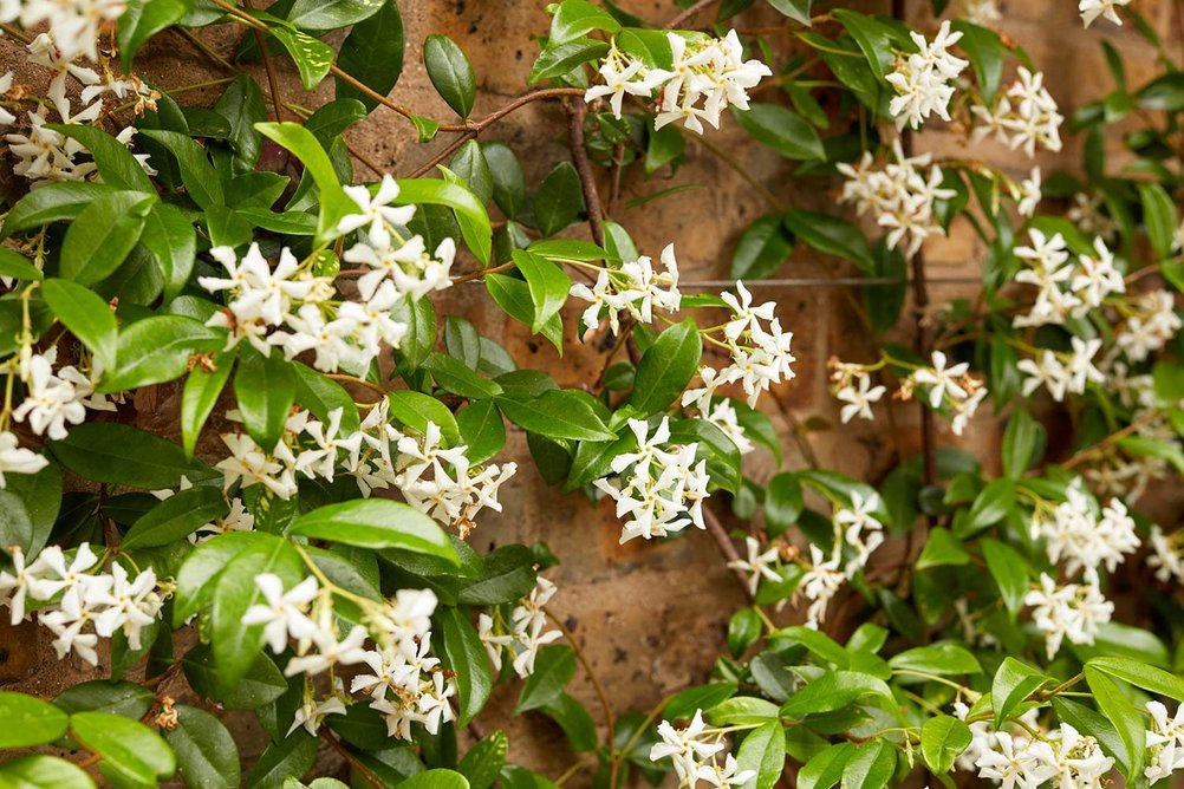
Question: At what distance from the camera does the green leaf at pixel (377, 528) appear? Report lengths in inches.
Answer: 23.4

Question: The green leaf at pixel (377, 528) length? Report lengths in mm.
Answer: 58

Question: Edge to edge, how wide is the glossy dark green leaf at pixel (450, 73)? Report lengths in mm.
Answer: 18

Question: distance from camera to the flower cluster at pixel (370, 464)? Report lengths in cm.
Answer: 67.3

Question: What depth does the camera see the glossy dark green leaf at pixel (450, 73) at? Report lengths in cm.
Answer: 71.2

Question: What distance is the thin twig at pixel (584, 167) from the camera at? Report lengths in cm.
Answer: 77.3

